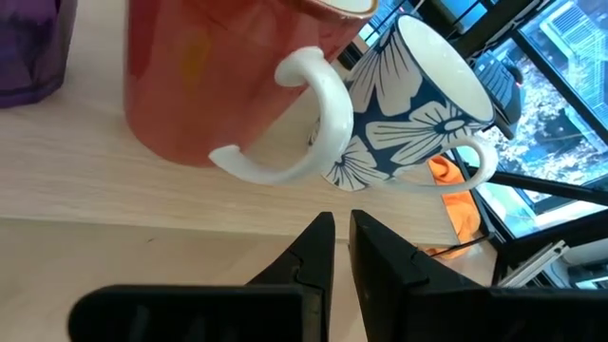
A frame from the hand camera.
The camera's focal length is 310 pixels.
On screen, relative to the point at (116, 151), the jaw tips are lower.
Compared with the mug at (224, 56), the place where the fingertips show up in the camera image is lower.
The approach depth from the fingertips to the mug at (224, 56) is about 1.9 centimetres.
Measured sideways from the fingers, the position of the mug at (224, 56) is 3.9 centimetres to the left.
